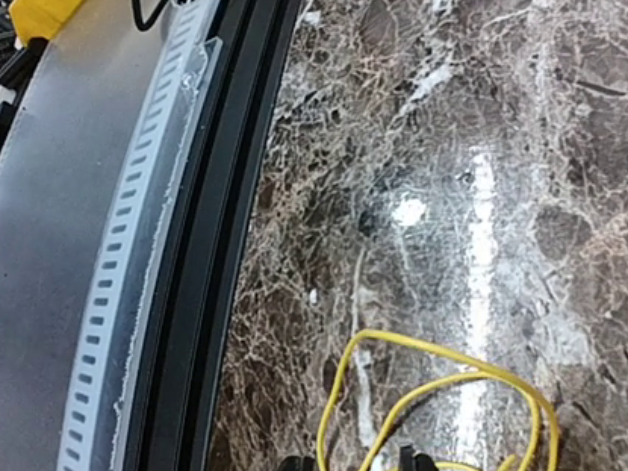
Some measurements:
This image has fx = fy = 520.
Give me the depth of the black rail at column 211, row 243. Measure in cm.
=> The camera is 23.2 centimetres from the black rail at column 211, row 243.
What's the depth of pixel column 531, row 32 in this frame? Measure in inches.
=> Estimated at 6.4 inches.
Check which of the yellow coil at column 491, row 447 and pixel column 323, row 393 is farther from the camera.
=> Pixel column 323, row 393 is more distant.
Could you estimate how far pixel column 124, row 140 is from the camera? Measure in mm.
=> Around 326 millimetres.
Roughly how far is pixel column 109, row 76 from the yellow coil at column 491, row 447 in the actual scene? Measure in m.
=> Looks like 0.394 metres.
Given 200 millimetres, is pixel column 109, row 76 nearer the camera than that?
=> nope
